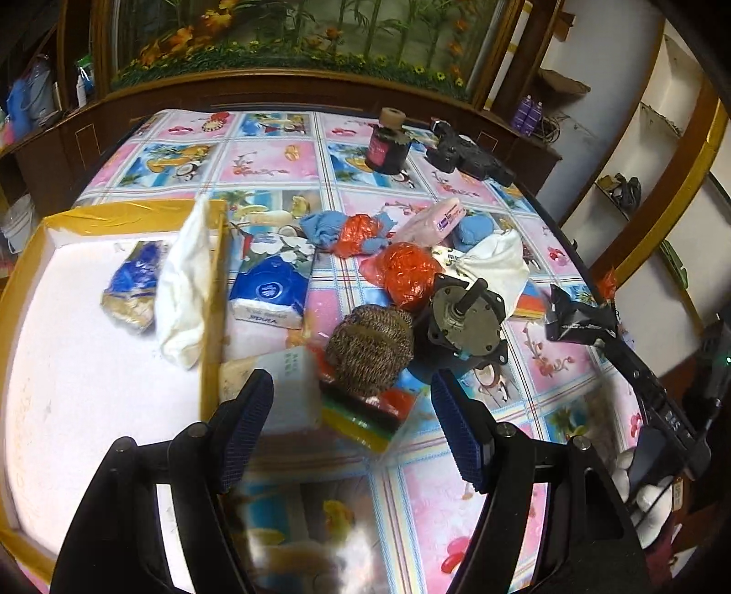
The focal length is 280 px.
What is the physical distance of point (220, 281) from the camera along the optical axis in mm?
186

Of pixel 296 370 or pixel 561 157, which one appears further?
pixel 561 157

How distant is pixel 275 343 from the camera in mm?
199

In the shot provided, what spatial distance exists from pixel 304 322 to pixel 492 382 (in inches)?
6.57

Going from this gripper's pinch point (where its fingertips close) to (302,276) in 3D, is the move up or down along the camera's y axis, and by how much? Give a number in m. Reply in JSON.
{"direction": "up", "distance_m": 0.052}

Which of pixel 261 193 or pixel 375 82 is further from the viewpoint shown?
pixel 375 82

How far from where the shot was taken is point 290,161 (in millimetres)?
347

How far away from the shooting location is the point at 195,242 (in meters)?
0.167

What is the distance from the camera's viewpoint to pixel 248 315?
19.5 centimetres

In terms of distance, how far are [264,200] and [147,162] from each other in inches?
8.74

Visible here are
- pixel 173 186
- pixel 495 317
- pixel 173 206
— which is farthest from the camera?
pixel 173 186

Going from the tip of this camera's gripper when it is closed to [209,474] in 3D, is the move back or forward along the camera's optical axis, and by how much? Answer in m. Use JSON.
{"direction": "back", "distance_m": 0.074}

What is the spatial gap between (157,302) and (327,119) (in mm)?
484

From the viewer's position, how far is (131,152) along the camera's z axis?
295 mm

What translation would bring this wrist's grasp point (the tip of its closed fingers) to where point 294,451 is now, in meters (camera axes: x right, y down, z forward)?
(-0.036, 0.061, 0.027)

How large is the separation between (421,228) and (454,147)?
0.323m

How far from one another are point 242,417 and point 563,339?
323 mm

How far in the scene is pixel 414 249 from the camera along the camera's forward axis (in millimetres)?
231

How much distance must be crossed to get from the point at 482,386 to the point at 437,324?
0.298 ft

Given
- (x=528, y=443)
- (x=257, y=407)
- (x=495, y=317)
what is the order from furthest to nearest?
(x=495, y=317), (x=257, y=407), (x=528, y=443)

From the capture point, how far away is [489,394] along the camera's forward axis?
20.8 centimetres

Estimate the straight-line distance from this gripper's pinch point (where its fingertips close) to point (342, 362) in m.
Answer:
0.017

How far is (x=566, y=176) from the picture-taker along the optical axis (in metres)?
1.163

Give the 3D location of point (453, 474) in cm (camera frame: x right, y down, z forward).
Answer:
(7.3, 12.4, 16.4)

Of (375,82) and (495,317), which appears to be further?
(375,82)

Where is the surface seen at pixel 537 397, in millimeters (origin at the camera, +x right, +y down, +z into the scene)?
(176, 92, 213)

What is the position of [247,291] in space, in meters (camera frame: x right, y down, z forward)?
(-0.074, -0.006, 0.191)
